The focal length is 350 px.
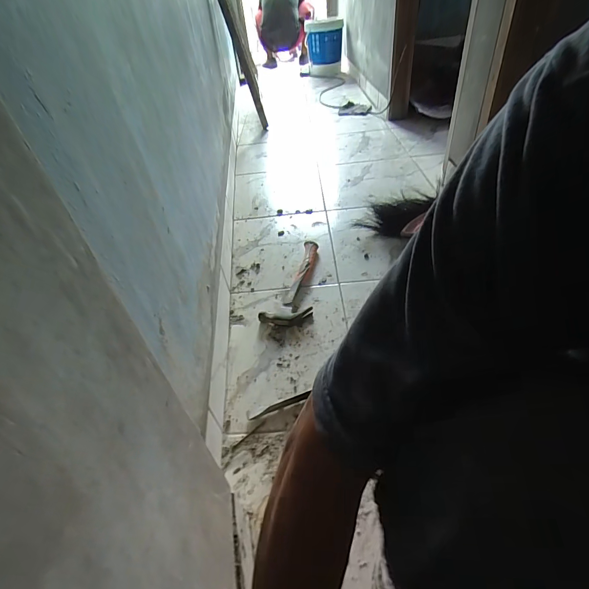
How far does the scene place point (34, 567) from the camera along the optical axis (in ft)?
0.40

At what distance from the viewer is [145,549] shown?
20.3 cm

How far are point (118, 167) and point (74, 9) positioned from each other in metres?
0.14

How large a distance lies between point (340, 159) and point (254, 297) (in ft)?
3.08

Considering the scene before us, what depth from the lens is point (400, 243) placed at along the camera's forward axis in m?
1.01

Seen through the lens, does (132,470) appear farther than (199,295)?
No

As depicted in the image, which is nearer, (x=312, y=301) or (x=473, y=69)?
(x=312, y=301)

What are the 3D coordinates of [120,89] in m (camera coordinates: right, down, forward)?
(-0.213, -0.251, 0.428)

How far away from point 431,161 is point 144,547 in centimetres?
154.8

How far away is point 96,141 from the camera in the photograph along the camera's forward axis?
0.34m

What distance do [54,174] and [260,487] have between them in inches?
20.28

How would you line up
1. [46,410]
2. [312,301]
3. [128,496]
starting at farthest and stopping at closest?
[312,301], [128,496], [46,410]

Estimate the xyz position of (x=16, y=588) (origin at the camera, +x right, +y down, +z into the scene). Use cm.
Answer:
(-8.8, 9.3, 11.1)

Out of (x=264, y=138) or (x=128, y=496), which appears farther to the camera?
(x=264, y=138)

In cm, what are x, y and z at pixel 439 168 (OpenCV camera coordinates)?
(56.5, -49.0, 136.4)

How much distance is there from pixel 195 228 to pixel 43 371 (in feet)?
1.83

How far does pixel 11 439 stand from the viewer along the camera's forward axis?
12.5 cm

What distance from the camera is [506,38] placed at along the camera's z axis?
2.674 feet

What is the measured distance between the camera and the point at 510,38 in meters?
0.81

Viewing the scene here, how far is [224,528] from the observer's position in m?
0.39

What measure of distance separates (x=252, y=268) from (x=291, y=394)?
0.43m

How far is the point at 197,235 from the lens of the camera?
69.1cm

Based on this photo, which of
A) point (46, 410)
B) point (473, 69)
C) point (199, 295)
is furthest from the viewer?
point (473, 69)
